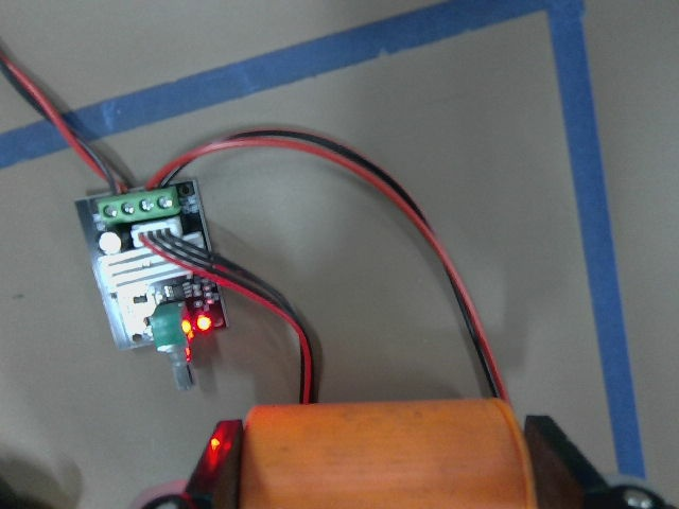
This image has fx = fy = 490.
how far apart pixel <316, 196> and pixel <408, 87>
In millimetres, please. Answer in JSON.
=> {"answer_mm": 44}
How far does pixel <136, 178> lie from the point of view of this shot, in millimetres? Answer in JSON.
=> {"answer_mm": 155}
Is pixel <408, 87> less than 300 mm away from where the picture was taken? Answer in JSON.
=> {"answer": true}
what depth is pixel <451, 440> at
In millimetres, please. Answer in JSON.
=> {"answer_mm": 132}
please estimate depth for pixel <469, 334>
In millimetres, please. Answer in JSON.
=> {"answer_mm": 169}
